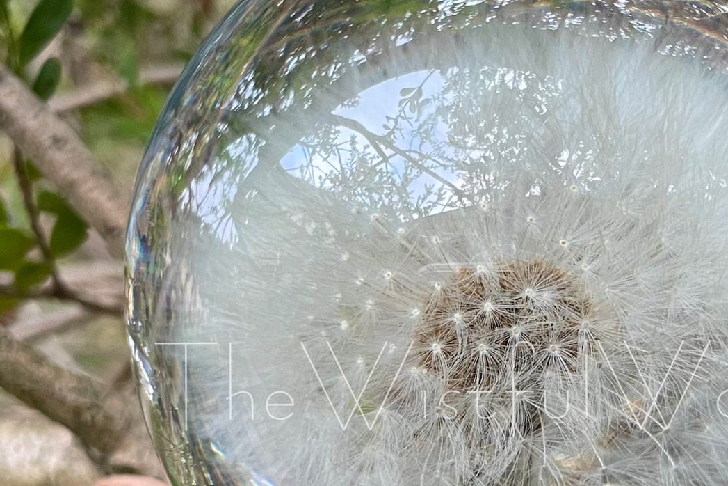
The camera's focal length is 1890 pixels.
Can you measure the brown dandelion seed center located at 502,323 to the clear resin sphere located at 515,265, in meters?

0.005

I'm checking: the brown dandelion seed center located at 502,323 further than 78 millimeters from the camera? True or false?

true

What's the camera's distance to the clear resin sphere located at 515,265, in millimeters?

166

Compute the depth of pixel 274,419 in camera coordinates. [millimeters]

172

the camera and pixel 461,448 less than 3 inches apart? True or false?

false

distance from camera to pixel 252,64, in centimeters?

17.4

